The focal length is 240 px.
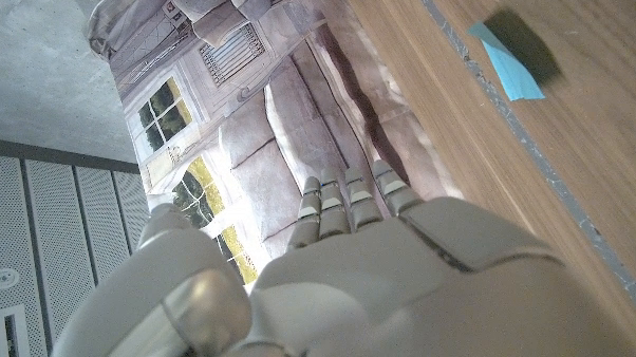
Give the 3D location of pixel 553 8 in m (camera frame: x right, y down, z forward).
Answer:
(0.161, -0.107, 0.172)

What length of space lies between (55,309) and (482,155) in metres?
1.563

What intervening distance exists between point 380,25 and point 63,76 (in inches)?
49.71

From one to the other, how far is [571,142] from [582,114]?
28 millimetres

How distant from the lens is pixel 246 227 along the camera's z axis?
23.34 inches

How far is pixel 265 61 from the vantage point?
27.44 inches

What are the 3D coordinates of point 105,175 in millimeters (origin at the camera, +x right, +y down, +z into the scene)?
(-1296, -14, 1378)

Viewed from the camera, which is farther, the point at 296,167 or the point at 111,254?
the point at 111,254

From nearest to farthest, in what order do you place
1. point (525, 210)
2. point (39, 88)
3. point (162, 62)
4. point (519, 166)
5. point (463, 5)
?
1. point (463, 5)
2. point (519, 166)
3. point (525, 210)
4. point (162, 62)
5. point (39, 88)

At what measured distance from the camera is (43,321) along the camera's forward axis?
89.7cm

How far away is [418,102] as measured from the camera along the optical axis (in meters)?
0.494

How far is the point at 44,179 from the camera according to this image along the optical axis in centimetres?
112.1

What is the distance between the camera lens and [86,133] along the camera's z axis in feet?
3.991

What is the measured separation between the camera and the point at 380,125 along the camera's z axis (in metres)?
0.555

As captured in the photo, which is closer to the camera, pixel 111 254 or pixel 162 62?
pixel 162 62

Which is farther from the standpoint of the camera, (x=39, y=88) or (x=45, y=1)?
(x=39, y=88)

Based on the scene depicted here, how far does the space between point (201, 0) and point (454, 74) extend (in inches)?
33.23

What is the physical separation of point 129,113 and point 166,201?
13.67 inches

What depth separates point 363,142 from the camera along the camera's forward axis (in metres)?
0.544

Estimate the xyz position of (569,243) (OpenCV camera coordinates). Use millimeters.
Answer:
(271, 65, 267)

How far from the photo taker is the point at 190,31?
30.47 inches

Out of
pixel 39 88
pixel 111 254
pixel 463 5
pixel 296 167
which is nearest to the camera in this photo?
pixel 463 5

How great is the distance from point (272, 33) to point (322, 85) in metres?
0.274
